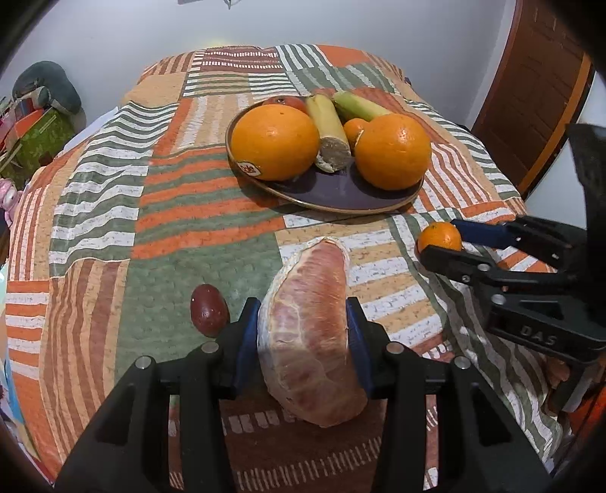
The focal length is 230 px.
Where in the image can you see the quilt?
(95, 235)

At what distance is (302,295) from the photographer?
4.20 inches

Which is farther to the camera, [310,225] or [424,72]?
[424,72]

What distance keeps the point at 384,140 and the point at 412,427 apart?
6.64 inches

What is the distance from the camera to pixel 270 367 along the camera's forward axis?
0.087 meters

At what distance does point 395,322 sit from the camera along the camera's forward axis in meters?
0.125

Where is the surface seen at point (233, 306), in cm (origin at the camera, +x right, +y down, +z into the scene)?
(-4.0, 3.5, 12.5)

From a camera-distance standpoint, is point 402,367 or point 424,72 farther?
point 424,72

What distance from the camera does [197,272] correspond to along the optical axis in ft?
0.444

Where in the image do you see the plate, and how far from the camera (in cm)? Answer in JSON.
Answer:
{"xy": [333, 190], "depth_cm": 18.5}

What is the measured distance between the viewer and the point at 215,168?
18.4 cm

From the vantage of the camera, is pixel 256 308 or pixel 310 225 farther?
pixel 310 225

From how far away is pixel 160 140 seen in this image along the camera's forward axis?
0.202m

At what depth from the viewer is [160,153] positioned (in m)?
0.189

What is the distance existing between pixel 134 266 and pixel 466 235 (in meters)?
0.249

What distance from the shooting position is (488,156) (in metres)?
0.293

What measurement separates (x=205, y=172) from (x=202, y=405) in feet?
0.584

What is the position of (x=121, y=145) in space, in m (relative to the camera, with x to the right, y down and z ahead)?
(-0.212, -0.115, 0.190)

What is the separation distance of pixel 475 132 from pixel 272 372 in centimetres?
237.8
